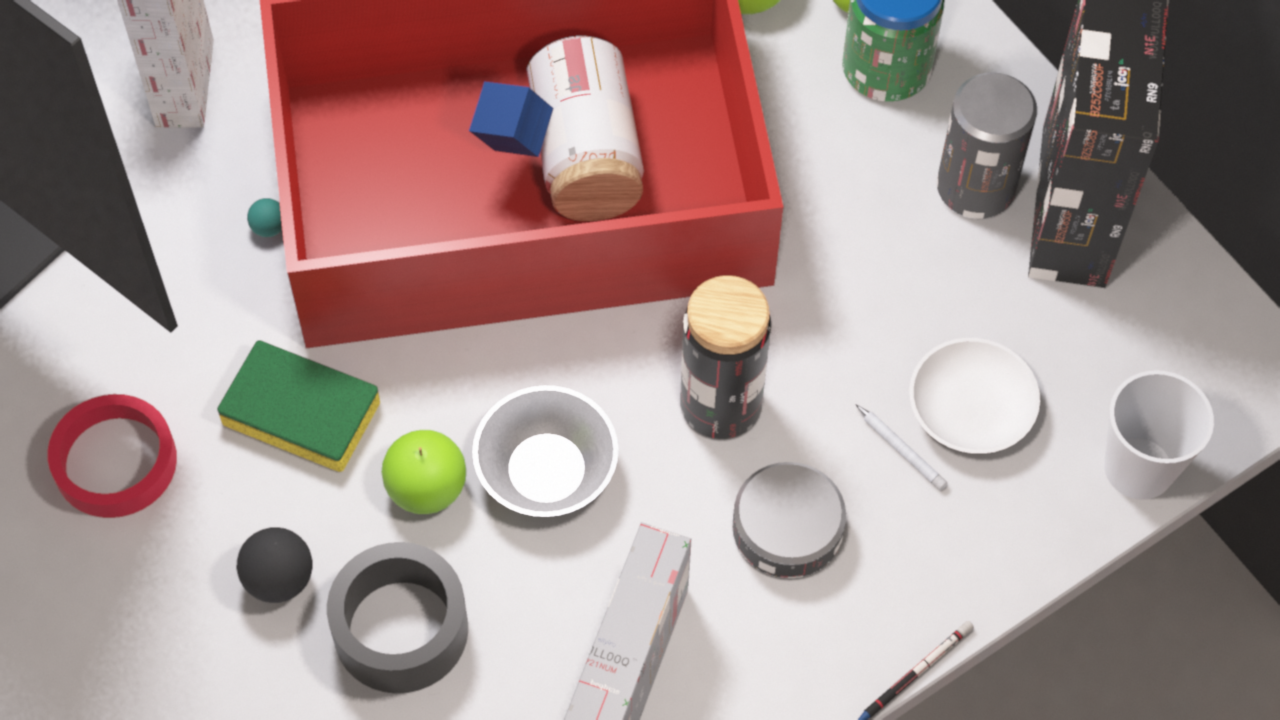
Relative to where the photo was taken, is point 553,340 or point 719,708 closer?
point 719,708

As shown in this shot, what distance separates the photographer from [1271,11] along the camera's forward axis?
1952 millimetres

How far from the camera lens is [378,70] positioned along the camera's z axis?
2.001 meters

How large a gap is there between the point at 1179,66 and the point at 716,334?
62.9 centimetres

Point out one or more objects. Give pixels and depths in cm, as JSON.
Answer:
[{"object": "cube", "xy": [511, 119], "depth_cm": 187.0}, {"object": "cup", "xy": [1156, 431], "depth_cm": 183.7}]

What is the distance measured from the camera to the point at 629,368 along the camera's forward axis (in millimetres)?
1881

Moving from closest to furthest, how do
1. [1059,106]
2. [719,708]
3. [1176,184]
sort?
[719,708] < [1059,106] < [1176,184]

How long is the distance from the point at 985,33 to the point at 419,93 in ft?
1.602

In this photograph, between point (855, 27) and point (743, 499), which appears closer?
point (743, 499)

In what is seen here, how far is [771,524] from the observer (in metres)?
1.779

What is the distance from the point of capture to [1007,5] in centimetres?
232.3

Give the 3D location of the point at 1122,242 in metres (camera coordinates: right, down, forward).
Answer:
(0.395, -0.096, 1.939)

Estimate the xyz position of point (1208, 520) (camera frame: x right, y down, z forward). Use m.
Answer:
(0.606, 0.171, 2.524)

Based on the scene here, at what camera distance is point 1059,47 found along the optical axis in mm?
2278

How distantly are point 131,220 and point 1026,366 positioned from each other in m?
0.701

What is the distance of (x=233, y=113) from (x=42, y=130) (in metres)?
0.397

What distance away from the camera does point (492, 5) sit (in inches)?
76.67

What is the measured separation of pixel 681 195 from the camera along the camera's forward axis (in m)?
1.954
